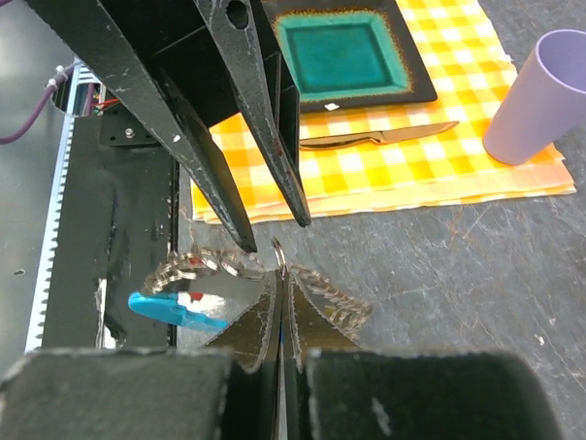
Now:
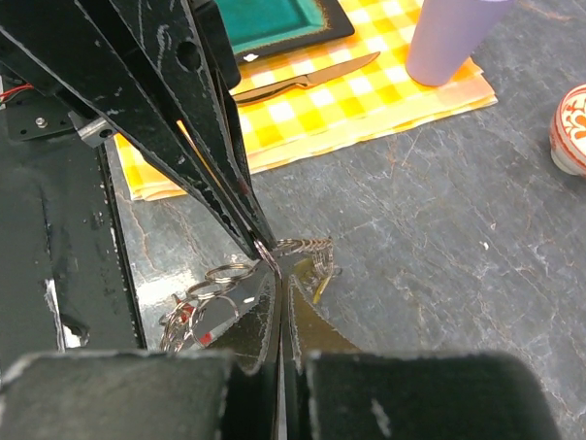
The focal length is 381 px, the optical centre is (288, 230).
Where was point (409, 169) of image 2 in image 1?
[470, 243]
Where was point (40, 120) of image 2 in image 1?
[129, 131]
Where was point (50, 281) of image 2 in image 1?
[103, 280]
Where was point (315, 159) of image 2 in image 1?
[376, 215]
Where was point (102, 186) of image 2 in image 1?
[169, 200]
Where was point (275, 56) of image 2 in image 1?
[354, 109]
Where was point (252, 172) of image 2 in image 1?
[312, 214]
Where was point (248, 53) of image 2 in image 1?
[330, 102]
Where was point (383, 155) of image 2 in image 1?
[445, 224]
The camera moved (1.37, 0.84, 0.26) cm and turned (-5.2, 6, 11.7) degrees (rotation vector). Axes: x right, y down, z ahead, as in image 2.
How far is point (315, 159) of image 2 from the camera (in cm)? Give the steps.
Same point in image 1: (376, 215)
Lens distortion: small
Corrected for the turn = (376, 215) rotated by (5.2, -6, -11.7) degrees = (327, 168)
Disparity in x = 327 - 315 = 12 px
Pixels from centre = 327 - 288 = 39 px
Depth = (focal length · move right - pixels from centre · move ahead) / disparity = (381 · 1.37 - 39 · 0.26) / 12 = (521.97 - 10.14) / 12 = 511.83 / 12 = 42.7 cm
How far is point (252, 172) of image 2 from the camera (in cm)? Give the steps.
Same point in image 1: (312, 214)
Lens distortion: small
Corrected for the turn = (312, 214) rotated by (5.2, -6, -11.7) degrees = (265, 179)
Disparity in x = 265 - 252 = 13 px
Pixels from centre = 265 - 288 = -23 px
Depth = (focal length · move right - pixels from centre · move ahead) / disparity = (381 · 1.37 - (-23) · 0.26) / 13 = (521.97 - (-5.98)) / 13 = 527.95 / 13 = 40.6 cm
